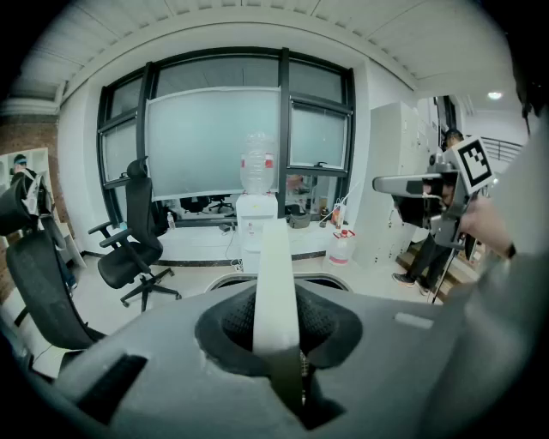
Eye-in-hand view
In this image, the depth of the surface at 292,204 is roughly 69.4 inches.
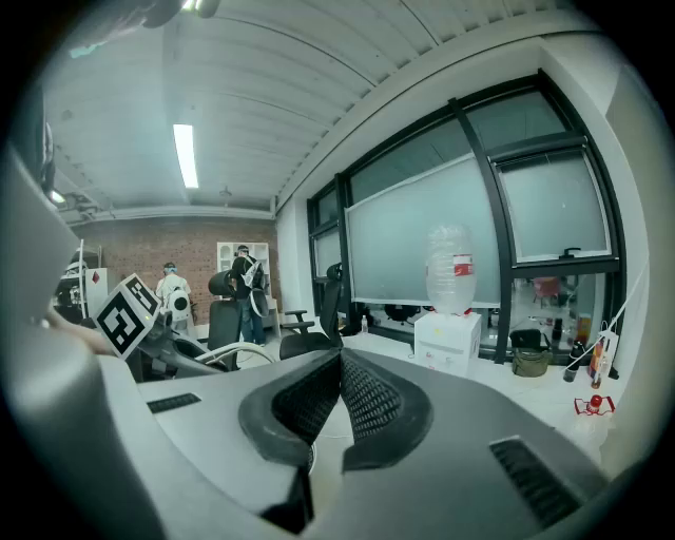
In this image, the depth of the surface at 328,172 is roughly 84.2 inches.
